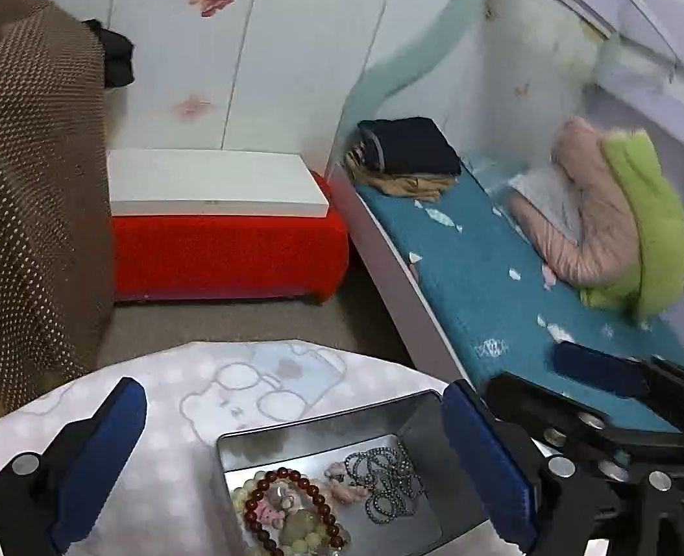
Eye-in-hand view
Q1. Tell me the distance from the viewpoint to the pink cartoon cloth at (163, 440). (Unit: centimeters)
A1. The pink cartoon cloth at (163, 440) lies at roughly 23 centimeters from the camera.

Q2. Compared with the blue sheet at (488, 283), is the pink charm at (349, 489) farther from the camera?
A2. No.

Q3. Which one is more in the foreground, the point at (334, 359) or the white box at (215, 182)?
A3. Comparing the point at (334, 359) and the white box at (215, 182), the smaller distance from the camera belongs to the point at (334, 359).

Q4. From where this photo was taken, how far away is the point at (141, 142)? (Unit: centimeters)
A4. The distance from the camera to the point at (141, 142) is 108 centimeters.

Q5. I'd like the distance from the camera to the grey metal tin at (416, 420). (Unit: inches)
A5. Seen from the camera, the grey metal tin at (416, 420) lies at a depth of 10 inches.

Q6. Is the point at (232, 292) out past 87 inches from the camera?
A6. No.

